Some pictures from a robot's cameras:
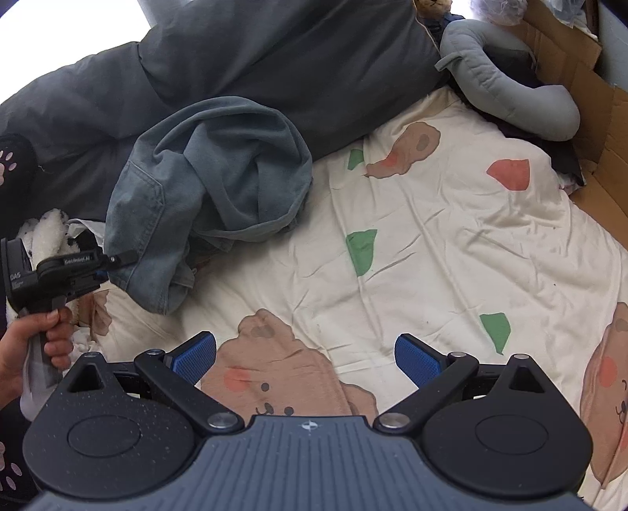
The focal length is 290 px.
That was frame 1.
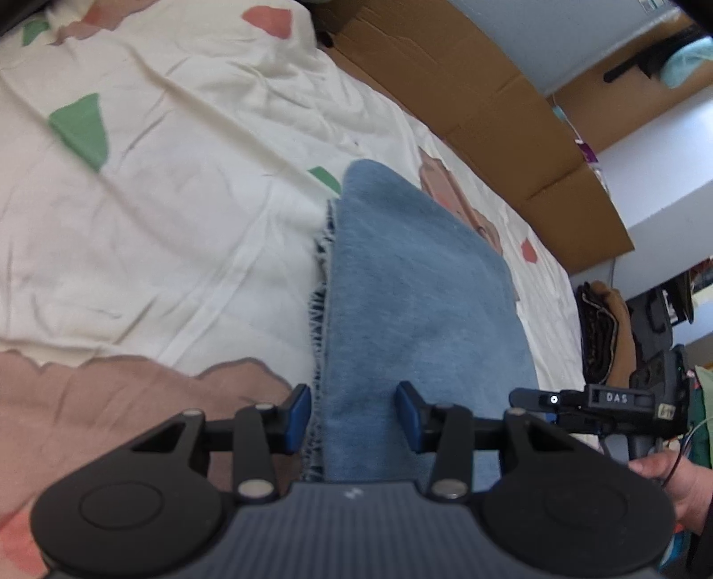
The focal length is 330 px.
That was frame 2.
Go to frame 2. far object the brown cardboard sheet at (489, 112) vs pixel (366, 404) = the brown cardboard sheet at (489, 112)
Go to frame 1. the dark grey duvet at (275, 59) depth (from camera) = 38.7 cm
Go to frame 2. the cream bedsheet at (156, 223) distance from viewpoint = 16.0 cm
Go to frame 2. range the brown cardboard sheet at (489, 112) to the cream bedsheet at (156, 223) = 59.4 cm
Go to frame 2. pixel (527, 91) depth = 44.4 cm
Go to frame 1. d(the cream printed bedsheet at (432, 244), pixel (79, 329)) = 58.8 cm
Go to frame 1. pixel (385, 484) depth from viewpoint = 4.2 cm
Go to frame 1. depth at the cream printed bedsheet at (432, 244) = 35.1 cm
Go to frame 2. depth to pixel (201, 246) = 17.6 cm
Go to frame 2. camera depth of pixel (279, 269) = 20.8 cm
